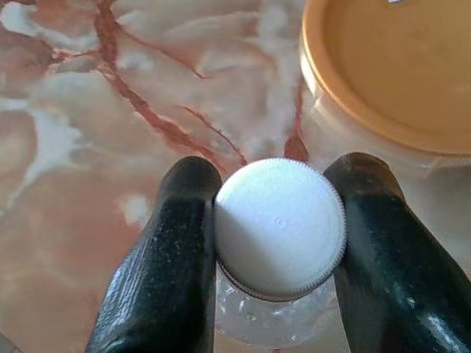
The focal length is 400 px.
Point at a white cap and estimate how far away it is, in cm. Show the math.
Position in the image: (278, 212)
Opposite edges: (280, 159), (280, 300)
Apparent size = 300 - 159 = 141 px
Actual size: about 2.8 cm
Depth = focal length * actual size / apparent size = 400 * 2.8 / 141 = 7.9 cm
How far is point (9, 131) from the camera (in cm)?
24.6
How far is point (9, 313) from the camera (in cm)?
20.5
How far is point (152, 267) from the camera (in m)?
0.061
